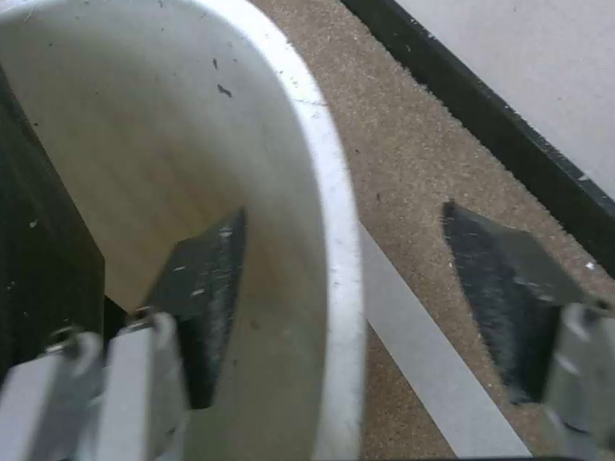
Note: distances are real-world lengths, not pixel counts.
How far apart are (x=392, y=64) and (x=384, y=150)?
0.107m

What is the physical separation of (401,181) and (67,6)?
13.66 inches

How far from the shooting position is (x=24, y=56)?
0.181 metres

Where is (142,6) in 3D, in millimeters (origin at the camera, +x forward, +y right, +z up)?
(170, -79, 81)

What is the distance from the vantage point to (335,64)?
0.502 metres

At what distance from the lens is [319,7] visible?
54.2cm

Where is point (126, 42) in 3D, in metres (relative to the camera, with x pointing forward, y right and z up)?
(0.184, -0.094, 0.074)

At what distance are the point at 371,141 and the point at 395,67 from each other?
0.315ft

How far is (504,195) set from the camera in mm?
397

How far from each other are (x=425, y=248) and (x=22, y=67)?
1.186 ft

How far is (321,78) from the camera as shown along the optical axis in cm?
49.9

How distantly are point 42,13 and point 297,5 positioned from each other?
438mm

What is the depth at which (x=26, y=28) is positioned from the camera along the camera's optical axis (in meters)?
0.175

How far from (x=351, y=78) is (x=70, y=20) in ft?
1.212

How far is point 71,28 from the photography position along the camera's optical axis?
0.179m

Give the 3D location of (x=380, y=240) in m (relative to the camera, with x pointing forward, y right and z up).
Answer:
(0.407, 0.084, -0.009)

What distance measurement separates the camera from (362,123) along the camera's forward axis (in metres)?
0.464

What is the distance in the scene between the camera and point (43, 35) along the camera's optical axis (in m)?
0.179
